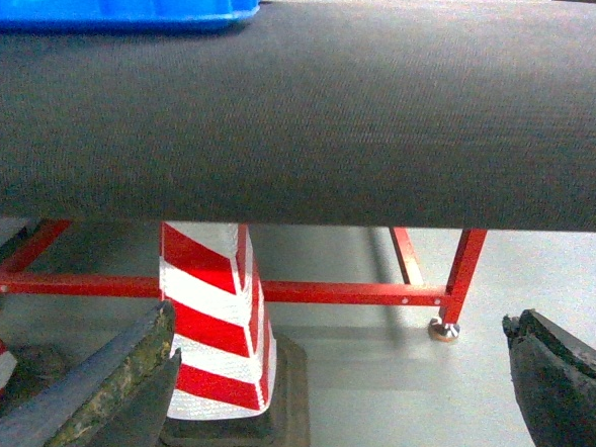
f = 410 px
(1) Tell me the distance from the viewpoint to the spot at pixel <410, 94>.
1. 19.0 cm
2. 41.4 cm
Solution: 1
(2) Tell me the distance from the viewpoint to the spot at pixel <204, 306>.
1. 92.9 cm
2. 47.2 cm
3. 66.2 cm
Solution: 3
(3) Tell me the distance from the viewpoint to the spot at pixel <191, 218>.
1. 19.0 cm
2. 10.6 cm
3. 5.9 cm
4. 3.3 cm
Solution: 1
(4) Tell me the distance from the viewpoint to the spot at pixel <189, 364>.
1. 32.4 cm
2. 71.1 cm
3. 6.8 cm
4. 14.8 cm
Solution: 2
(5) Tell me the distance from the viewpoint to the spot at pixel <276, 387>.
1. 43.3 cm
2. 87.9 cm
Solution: 2
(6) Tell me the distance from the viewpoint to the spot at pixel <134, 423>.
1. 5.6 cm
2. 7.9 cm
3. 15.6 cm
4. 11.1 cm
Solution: 2
